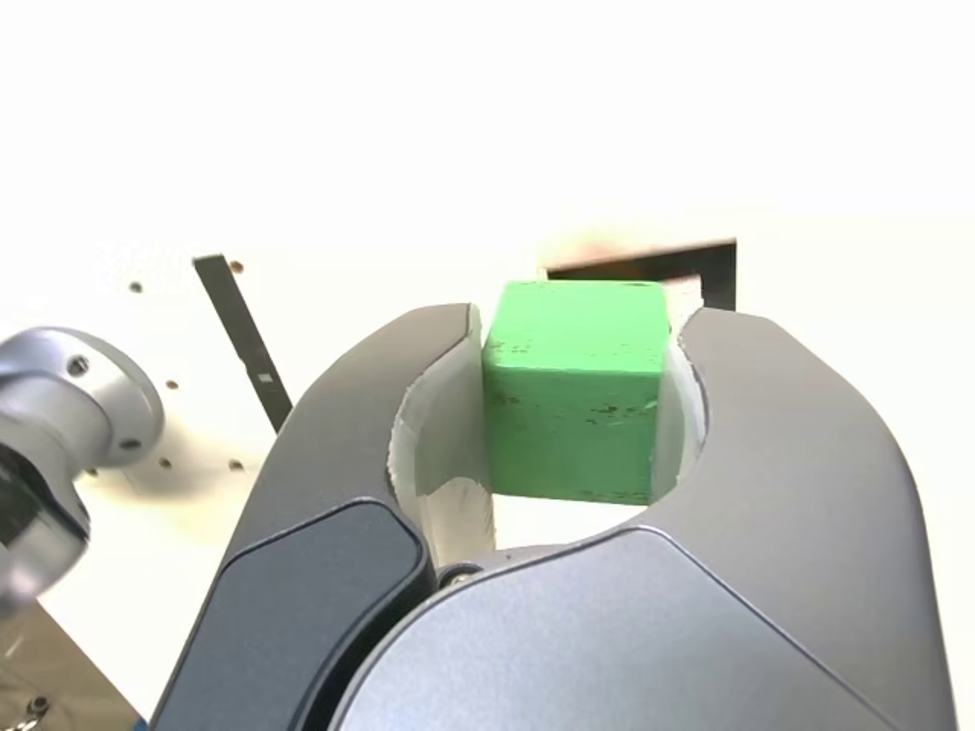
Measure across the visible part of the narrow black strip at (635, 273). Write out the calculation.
True size ≈ 9.7 cm
Endpoints: (549, 271), (735, 276)
Apparent size = sqrt((735 - 549)^2 + (276 - 271)^2) = 186 px
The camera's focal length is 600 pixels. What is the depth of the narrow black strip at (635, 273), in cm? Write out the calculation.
Distance = focal length * true size / apparent size = 600 * 9.7 / 186 = 31.3 cm
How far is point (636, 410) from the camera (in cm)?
10.9
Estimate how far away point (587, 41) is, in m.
0.261
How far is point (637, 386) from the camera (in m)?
0.107
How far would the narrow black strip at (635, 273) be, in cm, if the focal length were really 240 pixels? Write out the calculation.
Distance = focal length * true size / apparent size = 240 * 9.7 / 186 = 12.5 cm
